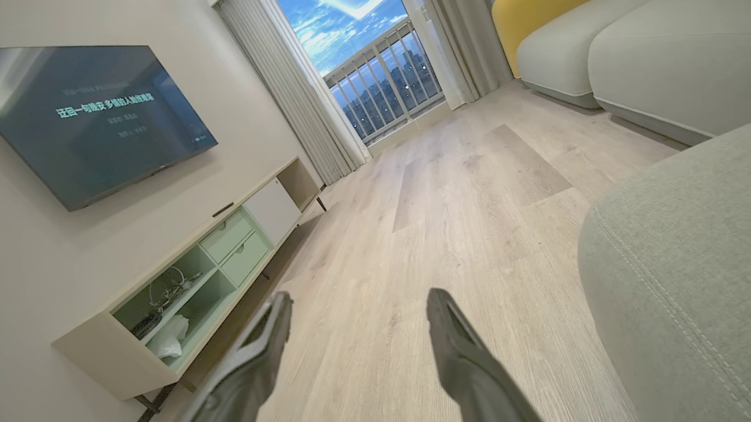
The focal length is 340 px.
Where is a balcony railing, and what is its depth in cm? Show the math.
Location: (382, 84)
Edge pixels: (365, 48), (410, 118)
Size in pixels = √((410 − 365)² + (118 − 48)²) = 83 px
Actual size ≈ 89.1 cm
Depth = focal length × actual size ÷ size in pixels = 340 × 89.1 ÷ 83 = 365.0 cm
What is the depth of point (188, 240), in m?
1.524
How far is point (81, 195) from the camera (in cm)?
147.4
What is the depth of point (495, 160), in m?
1.749
